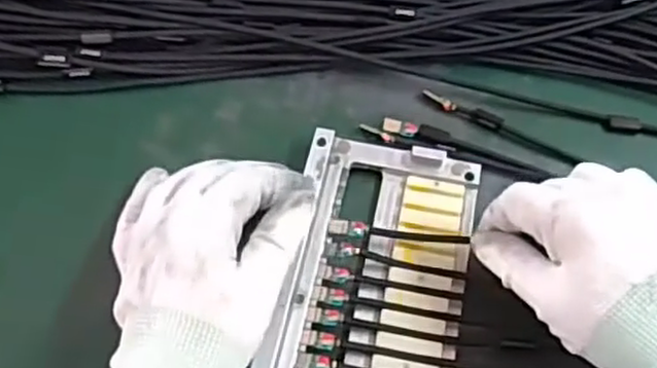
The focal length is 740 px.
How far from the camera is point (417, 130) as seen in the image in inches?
17.63

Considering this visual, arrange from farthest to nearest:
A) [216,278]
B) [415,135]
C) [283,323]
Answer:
[415,135] → [283,323] → [216,278]

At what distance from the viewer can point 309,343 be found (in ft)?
1.26

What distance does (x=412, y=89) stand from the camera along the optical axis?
0.46 metres

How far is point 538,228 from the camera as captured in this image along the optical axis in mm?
342

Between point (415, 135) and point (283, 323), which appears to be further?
point (415, 135)

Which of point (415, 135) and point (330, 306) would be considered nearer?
point (330, 306)

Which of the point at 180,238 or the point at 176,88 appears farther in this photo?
the point at 176,88

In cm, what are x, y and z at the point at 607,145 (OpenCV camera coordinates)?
(17.3, -2.4, 44.5)

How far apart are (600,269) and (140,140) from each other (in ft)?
0.90

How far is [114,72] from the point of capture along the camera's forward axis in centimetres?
47.1

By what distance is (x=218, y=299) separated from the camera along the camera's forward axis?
0.34 m

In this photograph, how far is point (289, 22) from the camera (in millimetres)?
470

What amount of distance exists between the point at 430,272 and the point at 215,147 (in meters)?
0.15

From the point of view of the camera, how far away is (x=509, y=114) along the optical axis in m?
0.45

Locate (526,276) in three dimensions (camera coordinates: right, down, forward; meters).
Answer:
(0.095, 0.044, 0.351)

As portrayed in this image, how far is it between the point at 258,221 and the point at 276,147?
0.273 feet

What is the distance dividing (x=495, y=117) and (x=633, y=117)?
8.8 centimetres

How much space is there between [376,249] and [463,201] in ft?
0.19

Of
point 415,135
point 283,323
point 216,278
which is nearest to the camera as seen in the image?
point 216,278

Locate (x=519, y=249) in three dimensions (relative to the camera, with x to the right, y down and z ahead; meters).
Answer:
(0.094, 0.032, 0.360)

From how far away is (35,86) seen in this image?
1.522ft

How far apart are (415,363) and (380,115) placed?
15.4cm
